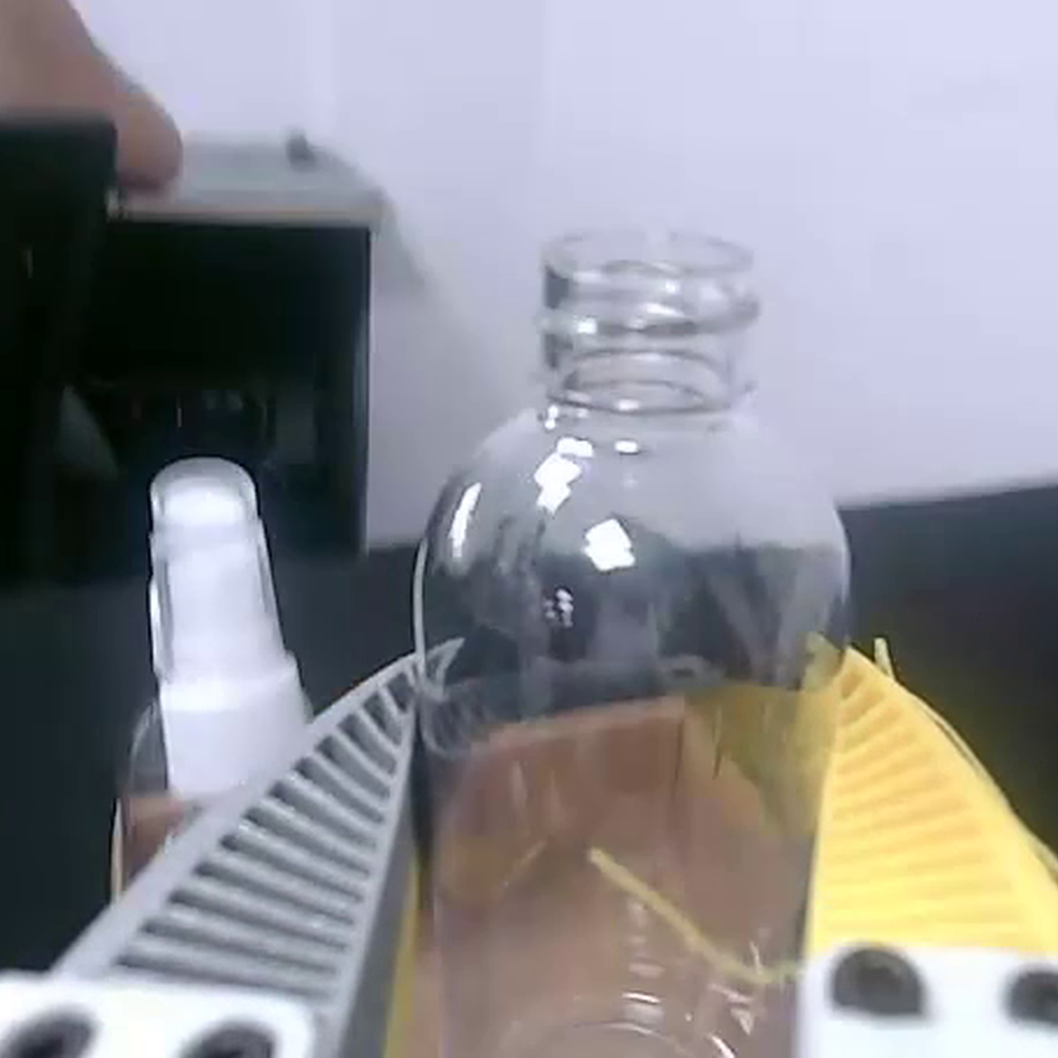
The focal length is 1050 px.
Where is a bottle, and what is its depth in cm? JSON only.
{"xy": [634, 569], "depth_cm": 9.6}
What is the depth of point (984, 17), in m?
0.941
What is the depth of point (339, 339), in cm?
177.5
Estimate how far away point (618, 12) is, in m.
1.463
